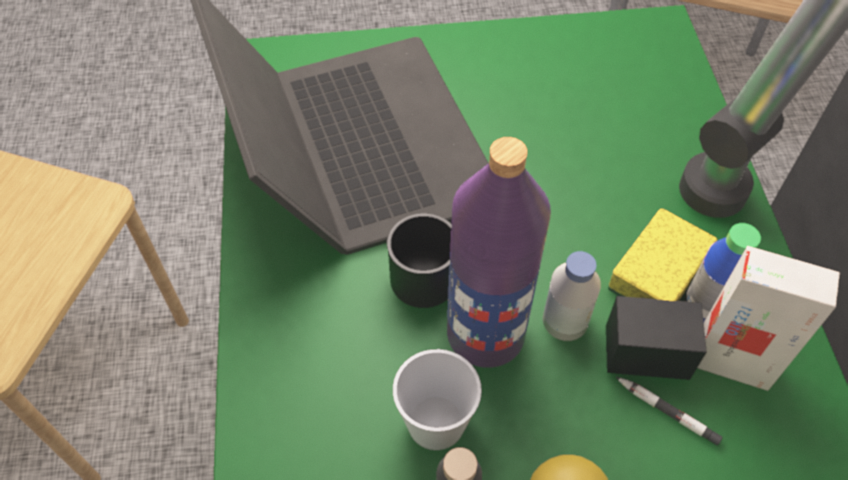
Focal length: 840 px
Work out how far the cup at (436,397) is from the camera's viewpoint. Say it as you would aloud.
Answer:
eight hundred ninety millimetres
Tell me how much more distant pixel (162,396) is than the box at (655,338). Say it as you would aloud.
Answer:
nine hundred twenty-six millimetres
Can you tell me whether pixel (305,342) or the laptop at (345,133) is closer to the camera?
Answer:
pixel (305,342)
From where the camera sits, does pixel (642,228) lie nearer than pixel (131,83)? Return a boolean.
Answer:
true
I'd like the distance from the camera to pixel (413,137). Say it as you would aloud.
Answer:
one thousand eighty-six millimetres
